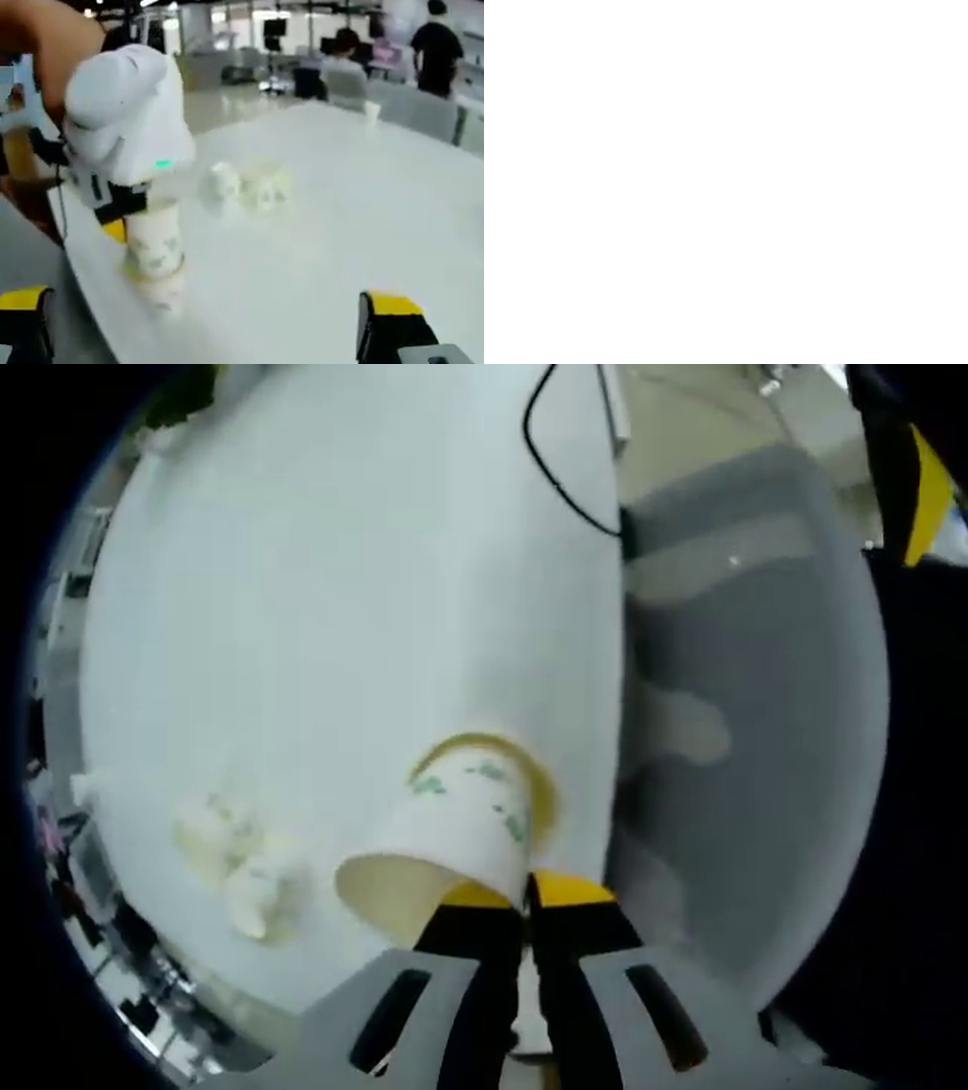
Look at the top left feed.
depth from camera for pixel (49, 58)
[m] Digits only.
0.153
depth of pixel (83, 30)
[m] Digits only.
0.165
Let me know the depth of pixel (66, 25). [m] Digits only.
0.154
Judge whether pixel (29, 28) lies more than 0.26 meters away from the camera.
No
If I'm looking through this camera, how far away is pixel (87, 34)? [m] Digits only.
0.168
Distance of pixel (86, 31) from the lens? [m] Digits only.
0.167
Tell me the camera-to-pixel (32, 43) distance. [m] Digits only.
0.146
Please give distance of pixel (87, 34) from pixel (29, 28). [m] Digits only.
0.057
